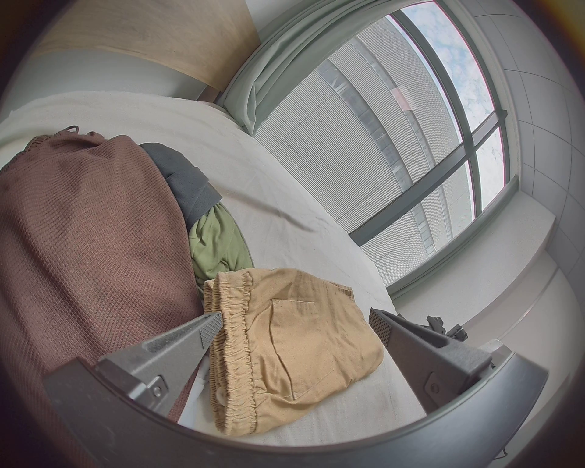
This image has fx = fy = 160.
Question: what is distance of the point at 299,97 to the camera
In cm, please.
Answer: Maybe 81.6 cm.

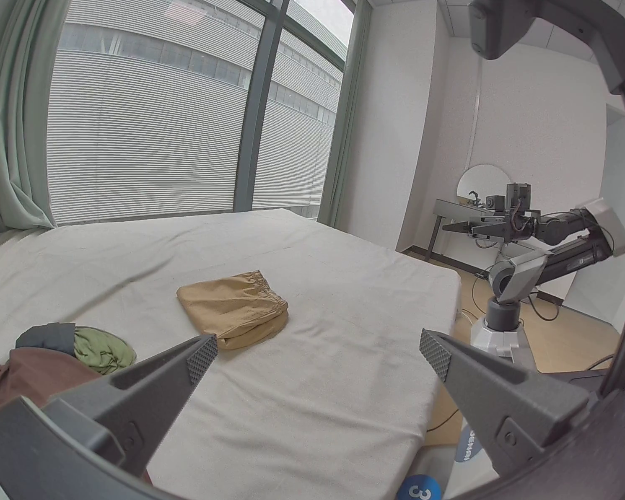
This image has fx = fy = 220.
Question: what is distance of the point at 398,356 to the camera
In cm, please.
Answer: Maybe 50.7 cm.

